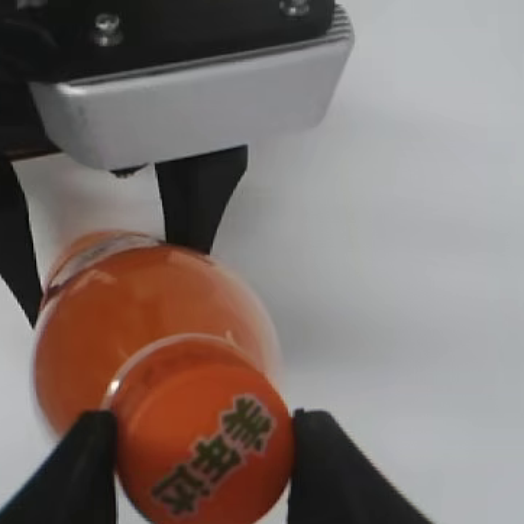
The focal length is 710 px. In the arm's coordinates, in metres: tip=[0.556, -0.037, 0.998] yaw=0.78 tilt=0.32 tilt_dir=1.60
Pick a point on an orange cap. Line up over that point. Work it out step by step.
Orange cap: pixel (204, 449)
Where the gripper would land: (206, 470)
Gap right in the image ~ -0.001 m
Gap up in the image ~ 0.005 m
Image right, in the arm's axes = (cos(yaw), sin(yaw)) = (cos(0.78), sin(0.78)) = (0.711, 0.703)
Image up, in the arm's axes = (-sin(yaw), cos(yaw)) = (-0.703, 0.711)
Move = gap right * image right + gap up * image up = -0.001 * (0.711, 0.703) + 0.005 * (-0.703, 0.711) = (-0.004, 0.003) m
New position = tip + move = (0.556, -0.037) + (-0.004, 0.003) = (0.552, -0.034) m
Length of the move = sqrt((-0.004)**2 + 0.003**2) = 0.005 m
Lined up before moving (within 0.02 m)? 0.005 < 0.02, so yes
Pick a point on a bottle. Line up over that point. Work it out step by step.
Bottle: pixel (154, 336)
Where the gripper would land: (206, 470)
Gap right in the image ~ -0.003 m
Gap up in the image ~ 0.017 m
Image right, in the arm's axes = (cos(yaw), sin(yaw)) = (cos(0.78), sin(0.78)) = (0.711, 0.703)
Image up, in the arm's axes = (-sin(yaw), cos(yaw)) = (-0.703, 0.711)
Move = gap right * image right + gap up * image up = -0.003 * (0.711, 0.703) + 0.017 * (-0.703, 0.711) = (-0.014, 0.010) m
New position = tip + move = (0.556, -0.037) + (-0.014, 0.010) = (0.542, -0.027) m
Length of the move = sqrt((-0.014)**2 + 0.010**2) = 0.017 m
Lined up before moving (within 0.02 m)? 0.017 < 0.02, so yes
